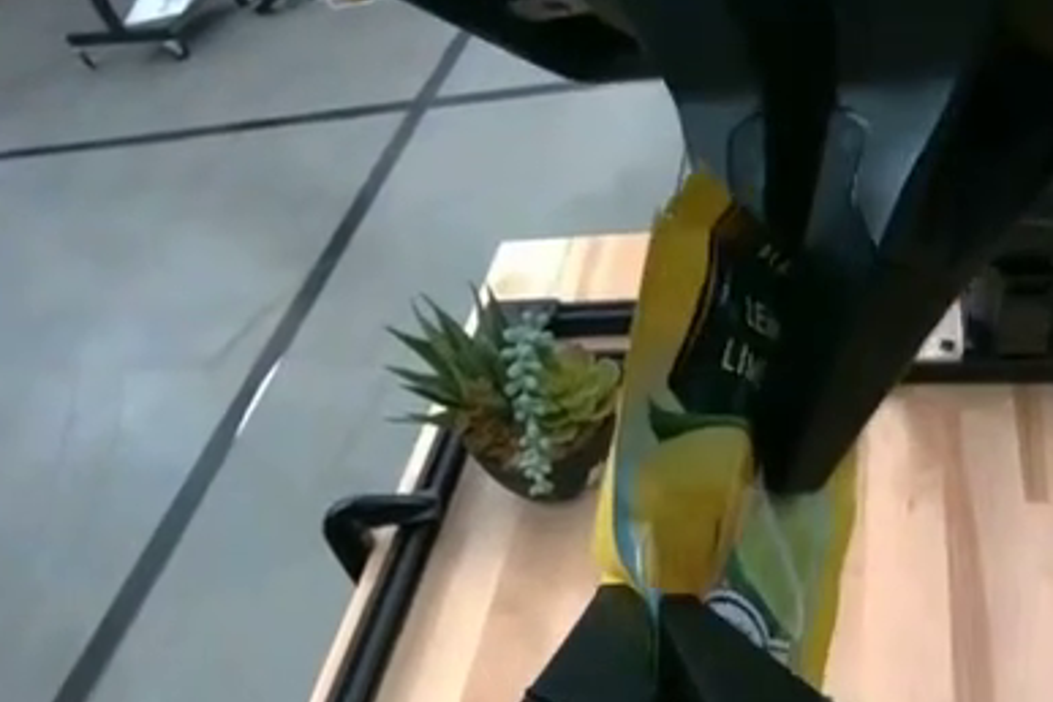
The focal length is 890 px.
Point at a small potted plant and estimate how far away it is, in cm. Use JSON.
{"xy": [515, 387], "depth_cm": 52.2}
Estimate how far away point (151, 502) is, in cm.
198.4
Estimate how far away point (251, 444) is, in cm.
204.0
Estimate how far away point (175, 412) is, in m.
2.184
